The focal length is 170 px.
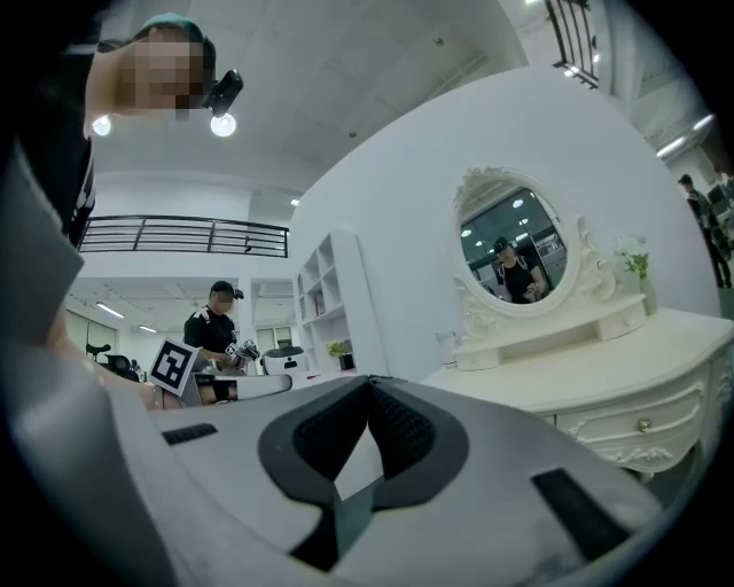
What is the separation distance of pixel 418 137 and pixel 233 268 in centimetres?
325.5

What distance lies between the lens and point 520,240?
1.965 feet

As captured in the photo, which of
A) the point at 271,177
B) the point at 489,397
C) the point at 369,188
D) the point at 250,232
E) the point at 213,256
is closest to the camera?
the point at 489,397

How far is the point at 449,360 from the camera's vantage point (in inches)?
29.32

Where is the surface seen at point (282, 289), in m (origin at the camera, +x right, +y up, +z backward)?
(-1.840, -0.008, -3.485)

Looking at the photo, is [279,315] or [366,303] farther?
[279,315]

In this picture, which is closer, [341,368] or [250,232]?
[341,368]

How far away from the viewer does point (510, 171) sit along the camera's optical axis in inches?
21.14

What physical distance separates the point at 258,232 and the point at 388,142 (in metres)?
3.291

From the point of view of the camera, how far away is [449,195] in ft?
2.811

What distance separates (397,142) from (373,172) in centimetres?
32.9

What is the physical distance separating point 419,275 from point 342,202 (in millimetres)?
1278

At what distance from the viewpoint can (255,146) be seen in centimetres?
307.7

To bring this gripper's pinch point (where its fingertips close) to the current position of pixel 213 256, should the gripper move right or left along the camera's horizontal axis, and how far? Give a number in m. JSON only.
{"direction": "left", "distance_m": 2.717}

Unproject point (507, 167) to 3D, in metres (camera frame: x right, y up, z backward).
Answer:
(0.613, 0.535, -0.544)

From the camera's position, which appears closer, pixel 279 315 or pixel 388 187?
pixel 388 187

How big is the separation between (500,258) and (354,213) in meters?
1.288

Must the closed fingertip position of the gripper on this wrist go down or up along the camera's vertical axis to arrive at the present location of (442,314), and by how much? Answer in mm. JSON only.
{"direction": "down", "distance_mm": 88}

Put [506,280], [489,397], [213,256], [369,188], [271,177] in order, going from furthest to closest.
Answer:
[271,177]
[213,256]
[369,188]
[506,280]
[489,397]

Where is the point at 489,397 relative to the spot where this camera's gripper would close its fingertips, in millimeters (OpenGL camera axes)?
(343, -249, -271)

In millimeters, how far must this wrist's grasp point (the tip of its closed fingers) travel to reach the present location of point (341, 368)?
1399

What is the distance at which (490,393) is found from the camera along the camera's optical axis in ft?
1.285

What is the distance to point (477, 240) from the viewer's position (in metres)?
0.745

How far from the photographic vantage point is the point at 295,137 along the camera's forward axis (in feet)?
10.914

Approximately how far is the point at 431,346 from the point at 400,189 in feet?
3.515

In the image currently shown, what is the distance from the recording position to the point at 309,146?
3.655m

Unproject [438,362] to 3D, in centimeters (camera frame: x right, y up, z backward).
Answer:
(39.8, -41.9, -89.8)
